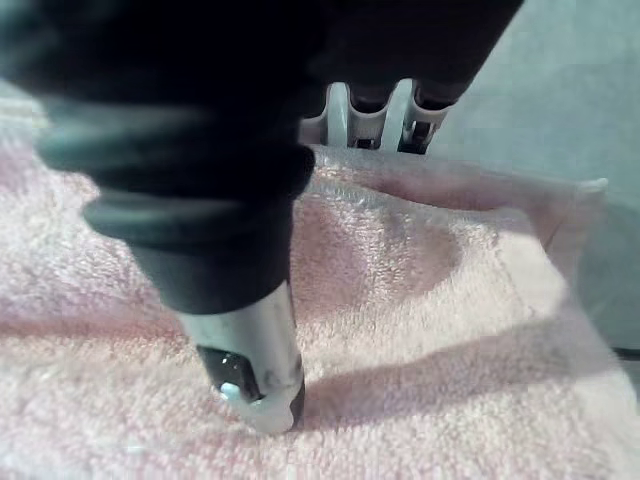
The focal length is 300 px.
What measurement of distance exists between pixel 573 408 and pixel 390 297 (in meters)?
0.066

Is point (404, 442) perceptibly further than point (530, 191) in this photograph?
No

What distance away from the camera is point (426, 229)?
4.72 inches

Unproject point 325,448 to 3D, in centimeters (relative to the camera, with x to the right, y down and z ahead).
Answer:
(0.4, 5.5, 8.3)

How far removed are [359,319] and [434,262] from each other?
3.9cm

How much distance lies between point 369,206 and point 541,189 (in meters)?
0.083

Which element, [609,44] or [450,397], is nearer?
[450,397]

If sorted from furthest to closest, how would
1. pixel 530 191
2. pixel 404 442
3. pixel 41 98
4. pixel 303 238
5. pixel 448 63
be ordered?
pixel 530 191
pixel 303 238
pixel 404 442
pixel 448 63
pixel 41 98

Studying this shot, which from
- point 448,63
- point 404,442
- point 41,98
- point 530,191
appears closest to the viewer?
point 41,98

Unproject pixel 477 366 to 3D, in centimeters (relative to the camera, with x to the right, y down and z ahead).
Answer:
(5.6, 3.9, 10.1)

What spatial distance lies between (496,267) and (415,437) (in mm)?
78

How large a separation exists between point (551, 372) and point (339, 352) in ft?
0.234

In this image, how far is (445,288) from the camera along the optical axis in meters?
0.120

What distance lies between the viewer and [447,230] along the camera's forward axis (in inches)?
4.88

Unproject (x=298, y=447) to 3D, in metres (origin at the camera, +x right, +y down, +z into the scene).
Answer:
(-0.004, 0.054, 0.082)

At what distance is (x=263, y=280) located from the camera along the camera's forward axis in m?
0.062

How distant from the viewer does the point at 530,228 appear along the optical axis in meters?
0.135

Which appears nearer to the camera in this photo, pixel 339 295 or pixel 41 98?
pixel 41 98

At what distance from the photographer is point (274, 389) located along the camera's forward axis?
0.074m

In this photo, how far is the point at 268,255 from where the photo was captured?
0.060 m

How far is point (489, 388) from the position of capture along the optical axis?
96mm

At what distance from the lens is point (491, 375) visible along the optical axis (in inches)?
3.89

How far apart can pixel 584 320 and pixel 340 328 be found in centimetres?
9.3
